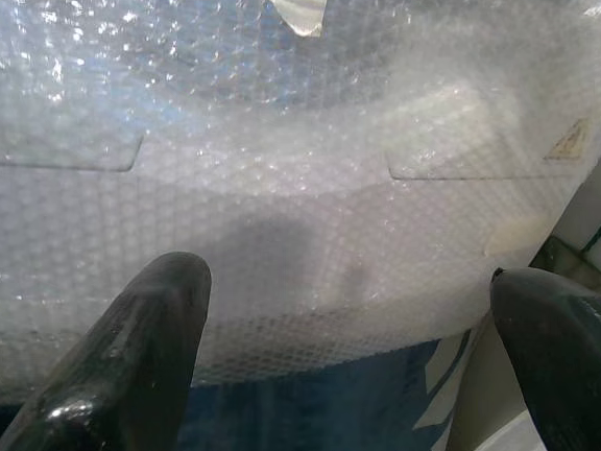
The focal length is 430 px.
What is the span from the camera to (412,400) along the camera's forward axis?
0.426 metres

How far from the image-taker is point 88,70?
0.574ft

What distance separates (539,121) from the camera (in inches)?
10.75

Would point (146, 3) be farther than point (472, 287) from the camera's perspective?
No

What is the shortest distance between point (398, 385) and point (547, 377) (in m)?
0.355

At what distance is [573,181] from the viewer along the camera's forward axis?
12.92 inches

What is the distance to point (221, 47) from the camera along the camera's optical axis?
0.186 m

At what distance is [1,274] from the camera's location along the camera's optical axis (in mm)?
209

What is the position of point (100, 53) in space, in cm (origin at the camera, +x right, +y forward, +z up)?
(-8.0, 17.4, 6.9)

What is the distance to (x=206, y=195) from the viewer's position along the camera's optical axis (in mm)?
216

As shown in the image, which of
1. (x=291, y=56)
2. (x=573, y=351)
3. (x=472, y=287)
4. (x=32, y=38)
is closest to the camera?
(x=573, y=351)

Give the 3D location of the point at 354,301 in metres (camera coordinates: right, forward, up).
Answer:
(0.038, 0.300, -0.054)

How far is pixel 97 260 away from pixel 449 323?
0.298 meters

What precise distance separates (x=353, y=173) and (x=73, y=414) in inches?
7.92

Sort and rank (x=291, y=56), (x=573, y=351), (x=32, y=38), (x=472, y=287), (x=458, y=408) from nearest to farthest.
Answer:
(x=573, y=351) → (x=32, y=38) → (x=291, y=56) → (x=472, y=287) → (x=458, y=408)

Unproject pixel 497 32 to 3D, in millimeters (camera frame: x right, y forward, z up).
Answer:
(107, 227, 104)

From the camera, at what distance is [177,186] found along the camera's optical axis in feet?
0.685

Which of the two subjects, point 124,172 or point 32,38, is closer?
point 32,38

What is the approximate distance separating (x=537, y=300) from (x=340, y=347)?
10.27 inches

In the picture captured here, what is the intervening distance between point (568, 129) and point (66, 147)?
0.307m

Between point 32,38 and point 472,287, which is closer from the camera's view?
point 32,38

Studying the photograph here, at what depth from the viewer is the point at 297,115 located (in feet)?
0.693
